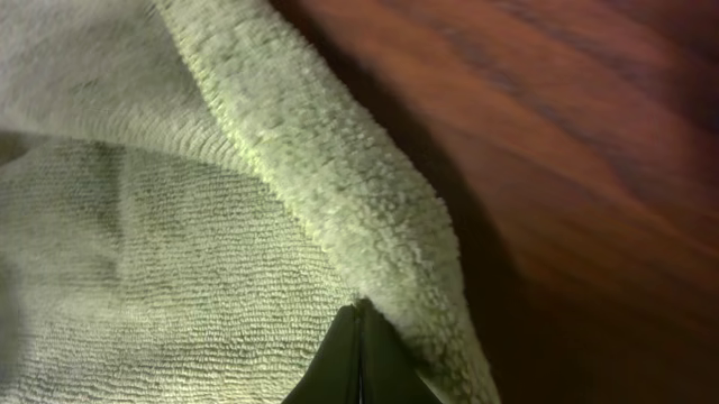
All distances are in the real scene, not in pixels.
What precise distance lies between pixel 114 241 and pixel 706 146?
0.559ft

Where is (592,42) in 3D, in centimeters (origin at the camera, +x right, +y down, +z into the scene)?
(5.8, -3.9, 8.9)

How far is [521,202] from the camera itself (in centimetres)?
9.1

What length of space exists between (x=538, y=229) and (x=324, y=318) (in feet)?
0.20

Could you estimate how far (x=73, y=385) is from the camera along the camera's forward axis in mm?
125

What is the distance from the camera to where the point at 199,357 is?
0.11 m

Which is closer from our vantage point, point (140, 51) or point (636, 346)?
point (636, 346)

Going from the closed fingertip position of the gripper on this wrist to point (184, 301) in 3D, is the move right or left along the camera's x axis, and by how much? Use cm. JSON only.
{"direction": "left", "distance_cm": 5.4}

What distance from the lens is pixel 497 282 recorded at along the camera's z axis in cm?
9.1

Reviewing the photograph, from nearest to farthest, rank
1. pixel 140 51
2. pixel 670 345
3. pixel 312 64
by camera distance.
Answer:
1. pixel 670 345
2. pixel 312 64
3. pixel 140 51

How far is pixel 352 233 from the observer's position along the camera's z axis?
0.09 meters

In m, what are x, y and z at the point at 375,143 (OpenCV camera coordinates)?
(0.005, -0.015, 0.097)

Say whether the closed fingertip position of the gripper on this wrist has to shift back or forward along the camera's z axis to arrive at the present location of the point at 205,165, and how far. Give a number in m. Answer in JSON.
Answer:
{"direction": "forward", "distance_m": 0.023}

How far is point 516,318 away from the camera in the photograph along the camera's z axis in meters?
0.09

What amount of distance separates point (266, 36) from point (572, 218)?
0.10 meters

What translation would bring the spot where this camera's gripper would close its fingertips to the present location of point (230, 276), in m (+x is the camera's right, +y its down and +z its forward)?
(-0.038, -0.011, 0.017)

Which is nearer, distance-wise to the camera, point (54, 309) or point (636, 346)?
point (636, 346)

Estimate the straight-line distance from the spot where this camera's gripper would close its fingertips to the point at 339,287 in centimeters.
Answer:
1.3

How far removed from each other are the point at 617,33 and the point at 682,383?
81mm

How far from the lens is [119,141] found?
0.13 meters

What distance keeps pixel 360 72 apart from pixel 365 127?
2.0 cm

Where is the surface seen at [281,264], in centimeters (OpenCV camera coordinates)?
(-2.2, 1.9, 10.8)

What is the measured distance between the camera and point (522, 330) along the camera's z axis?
89 millimetres

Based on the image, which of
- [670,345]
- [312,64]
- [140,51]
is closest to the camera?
[670,345]

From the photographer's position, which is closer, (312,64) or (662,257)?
(662,257)

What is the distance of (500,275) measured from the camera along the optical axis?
9.1 cm

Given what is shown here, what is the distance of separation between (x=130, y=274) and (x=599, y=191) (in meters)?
0.14
